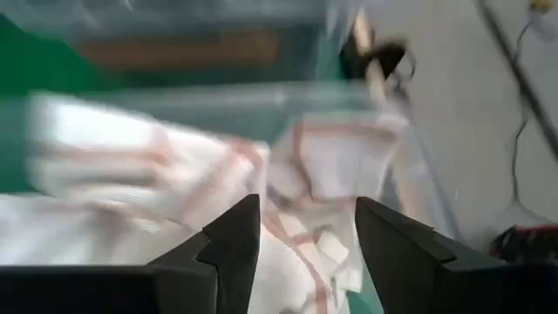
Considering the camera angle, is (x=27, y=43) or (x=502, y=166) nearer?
(x=27, y=43)

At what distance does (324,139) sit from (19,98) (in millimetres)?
338

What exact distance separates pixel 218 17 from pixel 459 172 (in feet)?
4.40

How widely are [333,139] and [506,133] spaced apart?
1.56 m

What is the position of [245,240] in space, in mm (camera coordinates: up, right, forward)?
(-23, -10, 78)

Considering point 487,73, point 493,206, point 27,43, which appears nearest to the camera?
point 27,43

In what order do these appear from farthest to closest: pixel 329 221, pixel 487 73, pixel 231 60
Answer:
pixel 487 73 → pixel 231 60 → pixel 329 221

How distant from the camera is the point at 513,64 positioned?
1.47m

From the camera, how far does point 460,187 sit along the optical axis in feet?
3.96

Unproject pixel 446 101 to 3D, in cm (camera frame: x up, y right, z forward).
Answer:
(27.3, 78.9, 135.3)

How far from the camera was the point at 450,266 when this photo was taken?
0.06 meters

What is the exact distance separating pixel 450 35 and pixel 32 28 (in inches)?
70.50

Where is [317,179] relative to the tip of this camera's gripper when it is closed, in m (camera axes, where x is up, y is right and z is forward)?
(0.008, 0.007, 0.039)

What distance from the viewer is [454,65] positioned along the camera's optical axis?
56.38 inches

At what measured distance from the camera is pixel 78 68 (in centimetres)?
31.0

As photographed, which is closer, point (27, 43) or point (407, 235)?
point (407, 235)

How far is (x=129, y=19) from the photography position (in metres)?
0.17

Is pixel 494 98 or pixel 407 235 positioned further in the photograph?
pixel 494 98

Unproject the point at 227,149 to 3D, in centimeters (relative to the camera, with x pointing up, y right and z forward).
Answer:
(0.5, -3.4, 17.0)

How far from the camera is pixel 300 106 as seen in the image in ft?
1.02

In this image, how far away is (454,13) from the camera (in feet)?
5.11

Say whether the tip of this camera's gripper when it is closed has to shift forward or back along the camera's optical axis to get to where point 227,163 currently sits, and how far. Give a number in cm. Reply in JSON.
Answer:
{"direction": "forward", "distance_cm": 5.9}

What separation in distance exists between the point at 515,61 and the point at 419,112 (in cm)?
67.1

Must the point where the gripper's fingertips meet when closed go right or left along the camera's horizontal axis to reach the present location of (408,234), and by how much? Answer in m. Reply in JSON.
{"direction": "right", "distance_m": 0.022}

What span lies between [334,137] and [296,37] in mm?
116

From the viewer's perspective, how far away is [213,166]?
16.7 centimetres

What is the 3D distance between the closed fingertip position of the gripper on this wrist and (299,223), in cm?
5.0
